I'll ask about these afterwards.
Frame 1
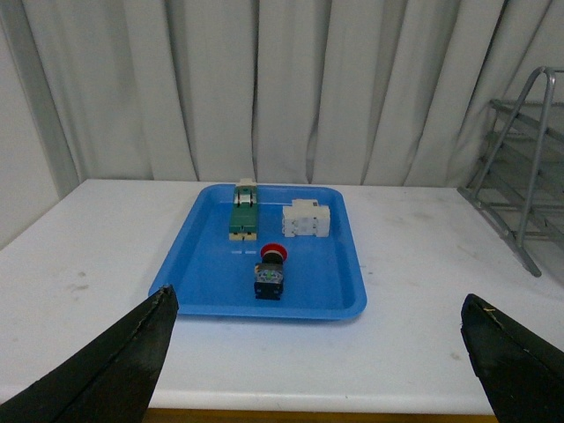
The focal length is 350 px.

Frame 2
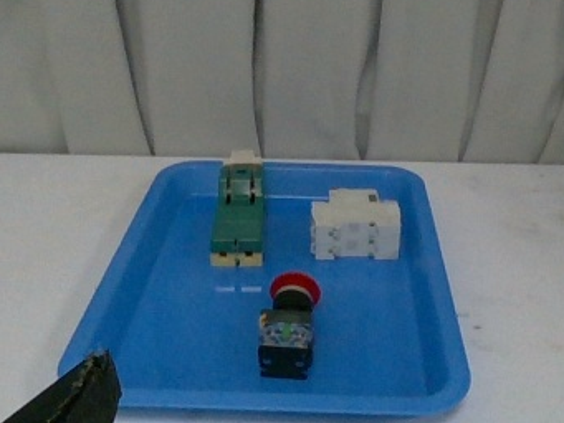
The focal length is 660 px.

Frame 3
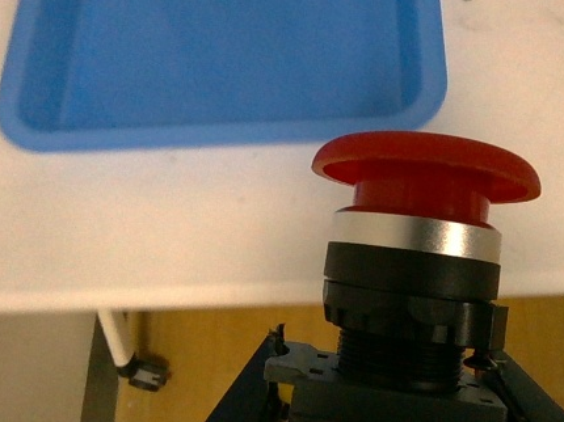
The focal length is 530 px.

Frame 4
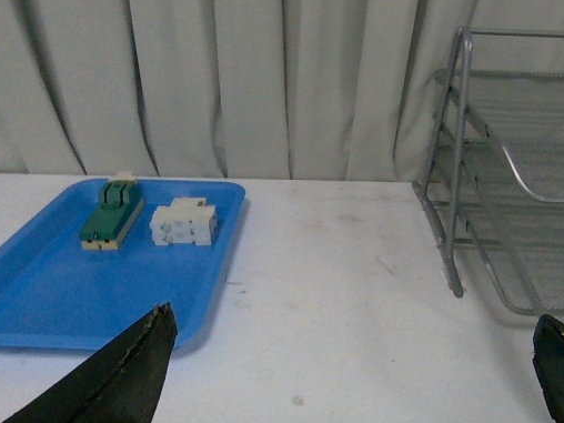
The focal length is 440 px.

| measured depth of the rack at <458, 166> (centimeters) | 51.1 |
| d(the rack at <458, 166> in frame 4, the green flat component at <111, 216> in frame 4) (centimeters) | 44.7 |
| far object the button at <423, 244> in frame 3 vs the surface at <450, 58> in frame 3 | surface at <450, 58> in frame 3 |
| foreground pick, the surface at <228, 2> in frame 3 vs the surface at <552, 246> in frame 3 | surface at <552, 246> in frame 3 |
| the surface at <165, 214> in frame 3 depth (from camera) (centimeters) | 33.0 |
